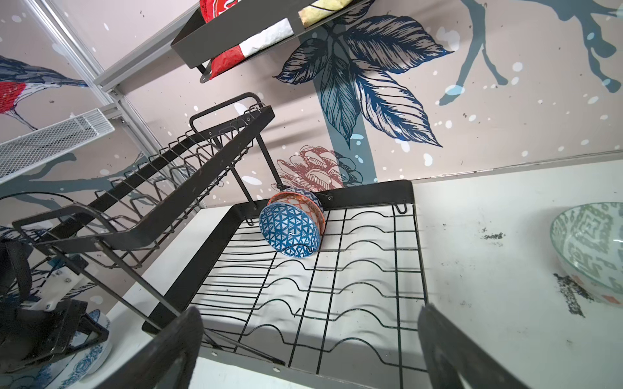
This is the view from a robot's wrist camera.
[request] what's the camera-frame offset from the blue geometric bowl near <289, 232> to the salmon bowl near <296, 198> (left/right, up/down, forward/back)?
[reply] Right 1.3 cm, up 5.8 cm, back 2.3 cm.
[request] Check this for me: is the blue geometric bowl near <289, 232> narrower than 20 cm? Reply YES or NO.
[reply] YES.
